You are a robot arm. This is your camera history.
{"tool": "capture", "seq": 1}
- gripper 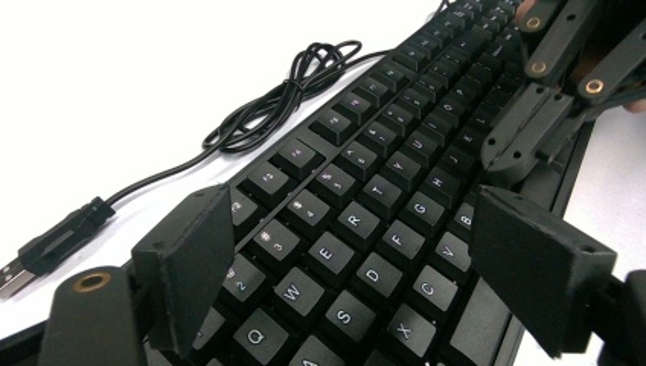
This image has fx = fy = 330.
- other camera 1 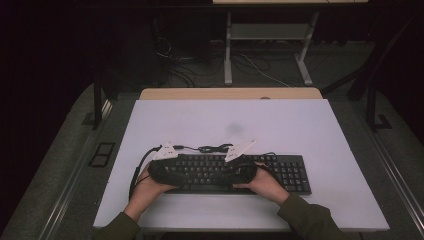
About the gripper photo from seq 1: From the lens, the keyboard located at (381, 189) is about 0.147 m away.
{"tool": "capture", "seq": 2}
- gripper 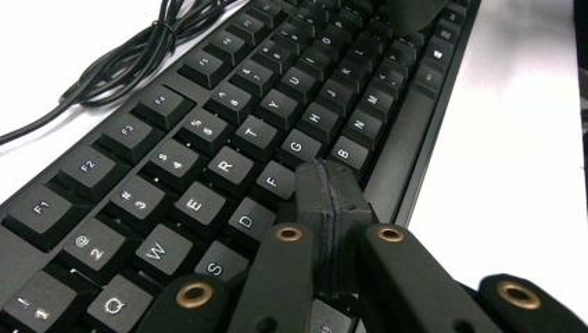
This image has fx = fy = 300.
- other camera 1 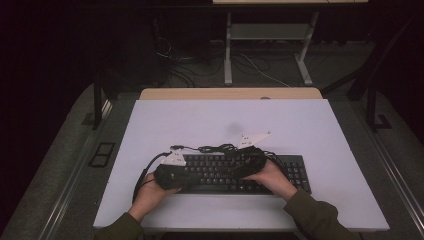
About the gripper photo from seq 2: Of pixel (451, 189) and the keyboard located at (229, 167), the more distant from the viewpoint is pixel (451, 189).
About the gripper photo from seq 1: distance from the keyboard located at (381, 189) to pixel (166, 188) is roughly 0.103 m
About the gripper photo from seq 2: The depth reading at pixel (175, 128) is 0.125 m.
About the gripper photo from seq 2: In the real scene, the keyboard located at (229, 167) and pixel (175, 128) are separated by 0.030 m, point to point.
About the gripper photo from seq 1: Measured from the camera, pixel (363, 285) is 0.122 m away.
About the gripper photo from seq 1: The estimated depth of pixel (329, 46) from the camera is 0.232 m.
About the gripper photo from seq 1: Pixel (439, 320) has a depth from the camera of 0.118 m.
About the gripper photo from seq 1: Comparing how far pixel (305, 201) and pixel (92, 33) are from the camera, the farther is pixel (92, 33).
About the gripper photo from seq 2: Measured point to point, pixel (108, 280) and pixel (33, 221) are 0.031 m apart.
